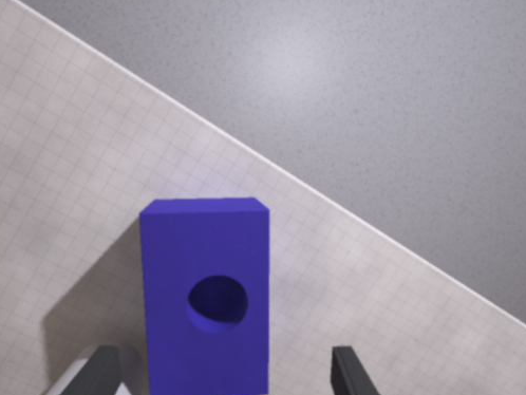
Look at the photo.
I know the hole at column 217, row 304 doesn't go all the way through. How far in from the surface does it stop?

25mm

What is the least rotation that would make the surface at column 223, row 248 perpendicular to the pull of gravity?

0°

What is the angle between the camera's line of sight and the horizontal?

78°

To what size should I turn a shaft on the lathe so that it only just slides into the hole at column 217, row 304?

35mm

